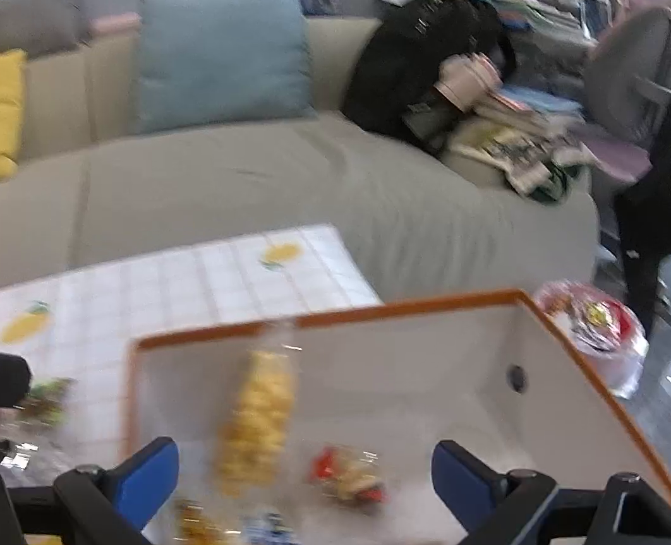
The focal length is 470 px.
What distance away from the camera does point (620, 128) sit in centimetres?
100.8

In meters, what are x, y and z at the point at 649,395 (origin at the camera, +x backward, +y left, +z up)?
(-1.289, -1.056, -0.369)

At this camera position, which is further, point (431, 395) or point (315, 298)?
point (315, 298)

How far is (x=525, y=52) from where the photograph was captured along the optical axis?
1.044m

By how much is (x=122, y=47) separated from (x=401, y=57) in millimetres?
732

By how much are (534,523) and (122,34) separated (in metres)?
1.445

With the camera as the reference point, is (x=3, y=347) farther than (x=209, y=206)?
No

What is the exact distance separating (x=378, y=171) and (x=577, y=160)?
45.4 centimetres

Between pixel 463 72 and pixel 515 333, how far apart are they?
30.20 inches

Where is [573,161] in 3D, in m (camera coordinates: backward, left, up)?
(-0.914, -0.510, 0.250)

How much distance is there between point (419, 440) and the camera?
14.57 inches

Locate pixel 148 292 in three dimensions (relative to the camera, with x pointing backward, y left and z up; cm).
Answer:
(-53.6, 22.2, -2.0)

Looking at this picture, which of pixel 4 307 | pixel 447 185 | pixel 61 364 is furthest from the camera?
pixel 447 185

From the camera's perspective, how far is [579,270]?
962 millimetres

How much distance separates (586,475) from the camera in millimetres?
281

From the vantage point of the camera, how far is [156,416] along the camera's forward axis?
0.319 meters

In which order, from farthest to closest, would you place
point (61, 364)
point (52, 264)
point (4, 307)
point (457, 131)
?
point (457, 131)
point (52, 264)
point (4, 307)
point (61, 364)

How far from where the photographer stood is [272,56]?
1103 mm

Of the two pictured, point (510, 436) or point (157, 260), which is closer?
point (510, 436)

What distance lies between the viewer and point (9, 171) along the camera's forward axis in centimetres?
85.7

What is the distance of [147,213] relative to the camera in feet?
2.308

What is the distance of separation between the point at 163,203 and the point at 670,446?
4.899 feet
